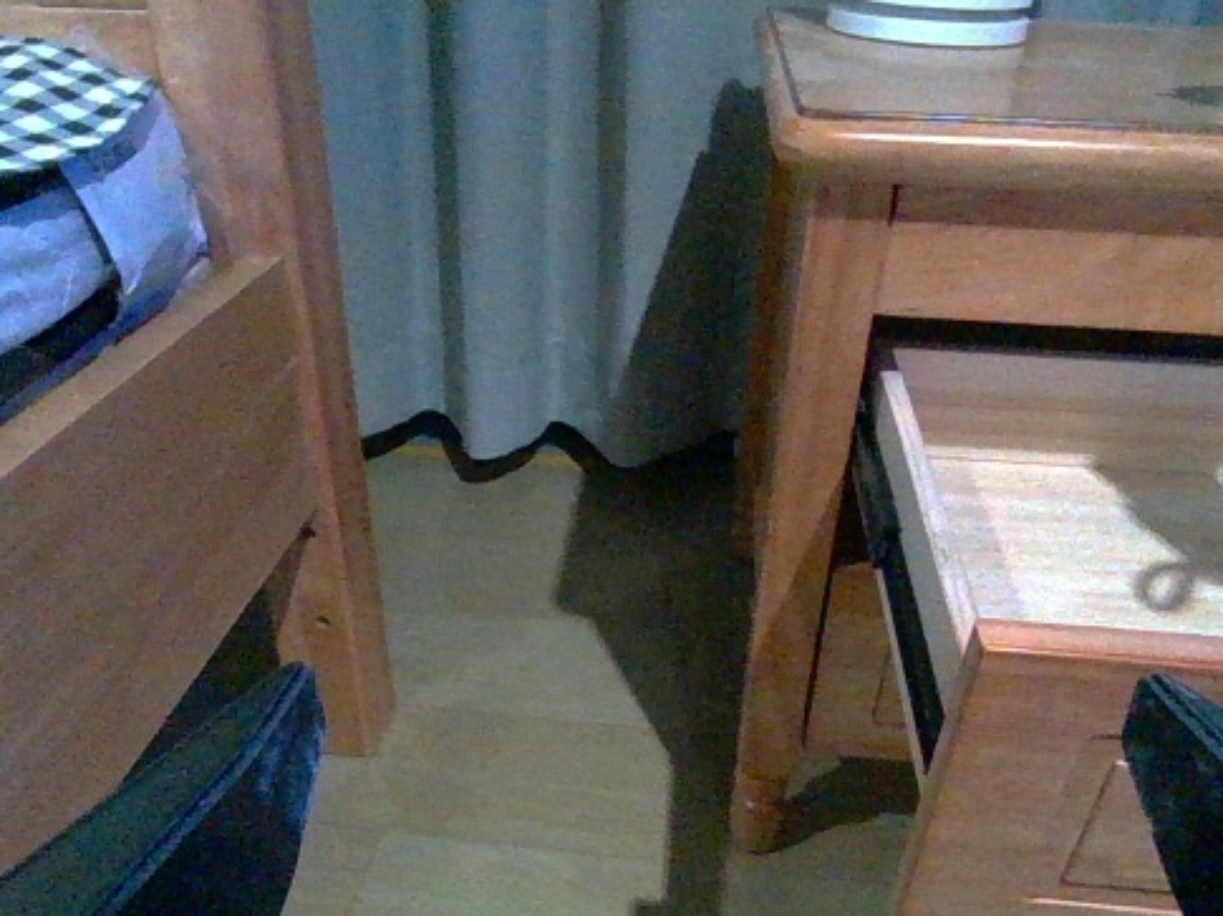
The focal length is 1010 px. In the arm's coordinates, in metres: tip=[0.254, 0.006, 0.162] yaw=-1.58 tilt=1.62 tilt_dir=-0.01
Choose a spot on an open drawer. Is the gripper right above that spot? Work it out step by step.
Open drawer: at (1136, 609)
Going straight down, the gripper lands: below the picture
Gap right in the picture ≈ 0.178 m
Gap up in the picture ≈ 0.221 m
Picture right, in the arm's axes = (cos(yaw), sin(yaw)) = (cos(-1.58), sin(-1.58)) = (-0.009, -1.000)
Picture up, in the arm's axes = (-sin(yaw), cos(yaw)) = (1.000, -0.009)
Move = gap right × picture right + gap up × picture up = 0.178 × (-0.009, -1.000) + 0.221 × (1.000, -0.009) = (0.219, -0.180) m
New position = tip + move = (0.254, 0.006) + (0.219, -0.180) = (0.473, -0.174) m
Distance to move = √(0.219² + (-0.180)²) = 0.283 m
Lined up (within 0.02 m)? 0.283 ≥ 0.02, so no
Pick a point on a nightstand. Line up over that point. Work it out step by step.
Nightstand: at (833, 382)
Going straight down, the gripper lands: below the picture
Gap right in the picture ≈ 0.091 m
Gap up in the picture ≈ 0.364 m
Picture right, in the arm's axes = (cos(yaw), sin(yaw)) = (cos(-1.58), sin(-1.58)) = (-0.009, -1.000)
Picture up, in the arm's axes = (-sin(yaw), cos(yaw)) = (1.000, -0.009)
Move = gap right × picture right + gap up × picture up = 0.091 × (-0.009, -1.000) + 0.364 × (1.000, -0.009) = (0.363, -0.094) m
New position = tip + move = (0.254, 0.006) + (0.363, -0.094) = (0.617, -0.088) m
Distance to move = √(0.363² + (-0.094)²) = 0.375 m
Lined up before the move (within 0.02 m)? 0.375 ≥ 0.02, so no
